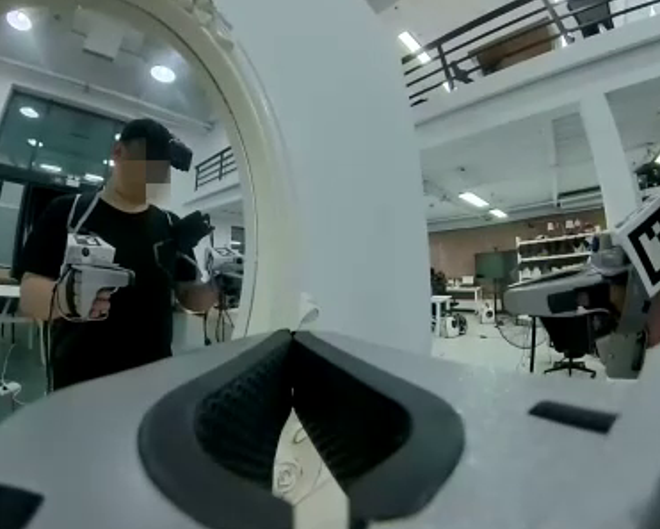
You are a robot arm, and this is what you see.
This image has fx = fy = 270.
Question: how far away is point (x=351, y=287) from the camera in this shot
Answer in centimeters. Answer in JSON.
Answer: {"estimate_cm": 48.5}

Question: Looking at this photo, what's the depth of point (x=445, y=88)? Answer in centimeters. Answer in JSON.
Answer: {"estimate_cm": 259.0}

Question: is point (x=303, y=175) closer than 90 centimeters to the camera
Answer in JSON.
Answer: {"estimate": true}

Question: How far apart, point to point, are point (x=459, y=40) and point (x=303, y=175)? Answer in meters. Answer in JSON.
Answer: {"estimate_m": 3.576}

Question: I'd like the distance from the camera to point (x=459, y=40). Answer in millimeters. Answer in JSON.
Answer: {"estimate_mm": 2395}

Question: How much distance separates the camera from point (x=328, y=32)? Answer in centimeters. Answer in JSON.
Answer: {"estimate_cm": 45.1}

